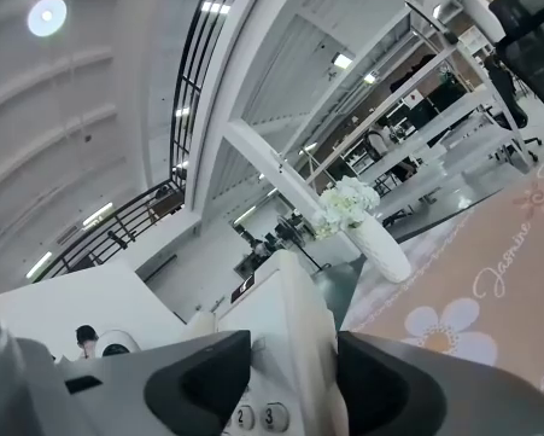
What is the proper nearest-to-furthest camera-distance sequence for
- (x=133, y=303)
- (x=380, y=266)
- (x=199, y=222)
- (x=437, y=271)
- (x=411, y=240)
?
(x=437, y=271), (x=380, y=266), (x=411, y=240), (x=133, y=303), (x=199, y=222)

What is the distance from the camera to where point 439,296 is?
22.9cm

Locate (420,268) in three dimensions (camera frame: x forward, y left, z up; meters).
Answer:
(0.326, -0.339, -0.109)

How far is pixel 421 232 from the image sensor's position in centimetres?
155.9

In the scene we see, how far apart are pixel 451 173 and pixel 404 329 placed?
174.6 centimetres

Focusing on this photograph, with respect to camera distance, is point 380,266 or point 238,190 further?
point 238,190

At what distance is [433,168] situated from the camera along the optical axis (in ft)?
5.051

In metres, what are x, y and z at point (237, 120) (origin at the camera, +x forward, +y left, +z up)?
(2.323, 0.476, 1.294)

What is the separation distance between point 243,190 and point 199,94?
3245 millimetres

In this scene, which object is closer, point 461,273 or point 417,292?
point 461,273

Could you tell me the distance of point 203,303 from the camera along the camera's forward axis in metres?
4.471

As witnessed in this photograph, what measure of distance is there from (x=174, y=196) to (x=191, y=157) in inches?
75.64

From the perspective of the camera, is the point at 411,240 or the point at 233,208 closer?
the point at 411,240

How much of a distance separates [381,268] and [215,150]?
2796mm

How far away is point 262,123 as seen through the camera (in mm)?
3461

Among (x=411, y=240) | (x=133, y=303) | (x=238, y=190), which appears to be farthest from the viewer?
(x=238, y=190)

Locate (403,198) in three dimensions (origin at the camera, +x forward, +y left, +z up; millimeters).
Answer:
(1634, -1364, 239)

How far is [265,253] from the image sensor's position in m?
5.015

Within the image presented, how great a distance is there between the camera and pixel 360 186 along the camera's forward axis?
1.095ft

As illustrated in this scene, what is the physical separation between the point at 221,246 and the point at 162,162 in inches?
173.08

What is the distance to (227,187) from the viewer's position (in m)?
4.853

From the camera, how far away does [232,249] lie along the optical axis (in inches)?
217.47

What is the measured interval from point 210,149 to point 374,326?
2.969 meters
